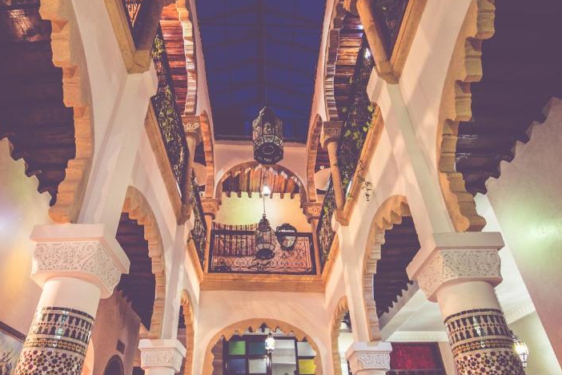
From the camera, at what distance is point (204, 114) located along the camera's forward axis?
31.8ft

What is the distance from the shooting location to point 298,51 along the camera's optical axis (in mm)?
11493

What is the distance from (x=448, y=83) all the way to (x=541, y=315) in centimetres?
353

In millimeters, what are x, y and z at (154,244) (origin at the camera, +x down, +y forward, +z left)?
(776, 5515, 1725)

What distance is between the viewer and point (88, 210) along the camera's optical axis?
129 inches

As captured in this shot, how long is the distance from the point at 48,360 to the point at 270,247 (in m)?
5.40

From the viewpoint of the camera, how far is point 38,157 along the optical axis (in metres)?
5.68

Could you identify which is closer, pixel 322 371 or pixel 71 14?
pixel 71 14

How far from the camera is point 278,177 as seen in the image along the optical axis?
13.0 metres

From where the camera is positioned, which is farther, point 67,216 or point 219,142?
point 219,142

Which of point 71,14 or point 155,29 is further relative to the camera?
point 155,29

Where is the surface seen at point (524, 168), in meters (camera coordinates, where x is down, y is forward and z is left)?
(-0.23, 5.51, -3.07)

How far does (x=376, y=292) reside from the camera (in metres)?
8.95

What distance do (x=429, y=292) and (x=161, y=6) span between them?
14.1 ft

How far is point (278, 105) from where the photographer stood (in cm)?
1338

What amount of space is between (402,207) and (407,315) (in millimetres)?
5407

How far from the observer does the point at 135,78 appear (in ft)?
14.2

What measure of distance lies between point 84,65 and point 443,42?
3.03 metres

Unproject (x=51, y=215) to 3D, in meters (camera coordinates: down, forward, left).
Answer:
(0.22, 3.04, 1.74)

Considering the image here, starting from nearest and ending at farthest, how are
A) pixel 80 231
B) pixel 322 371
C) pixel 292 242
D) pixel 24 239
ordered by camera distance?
pixel 80 231
pixel 24 239
pixel 322 371
pixel 292 242

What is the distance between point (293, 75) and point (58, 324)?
10.5 m

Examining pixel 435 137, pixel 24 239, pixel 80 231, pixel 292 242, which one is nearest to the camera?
pixel 80 231

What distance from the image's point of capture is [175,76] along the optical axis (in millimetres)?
9476
